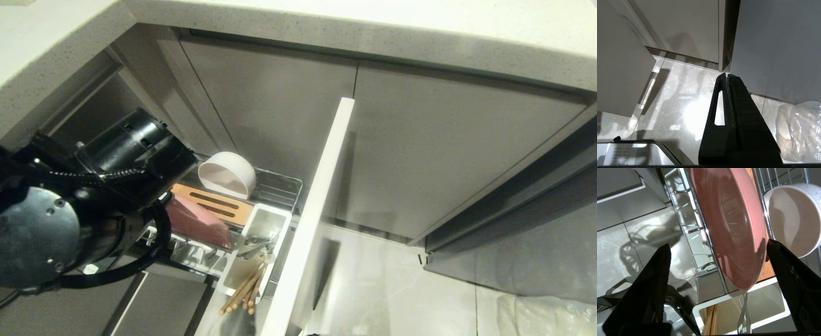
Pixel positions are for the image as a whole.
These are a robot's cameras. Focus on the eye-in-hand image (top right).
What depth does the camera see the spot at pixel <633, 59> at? 67.3 centimeters
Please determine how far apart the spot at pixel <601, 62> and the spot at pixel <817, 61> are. 70.0 centimeters
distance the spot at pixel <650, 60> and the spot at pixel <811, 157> 85.7 centimeters
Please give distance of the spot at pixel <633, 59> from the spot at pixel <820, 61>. 70.2 centimeters
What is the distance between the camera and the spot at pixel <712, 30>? 55.3 centimeters
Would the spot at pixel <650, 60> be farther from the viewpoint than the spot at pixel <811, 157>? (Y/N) Y
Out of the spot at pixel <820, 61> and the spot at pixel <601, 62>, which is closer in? the spot at pixel <820, 61>
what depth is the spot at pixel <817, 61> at 42.4 centimeters
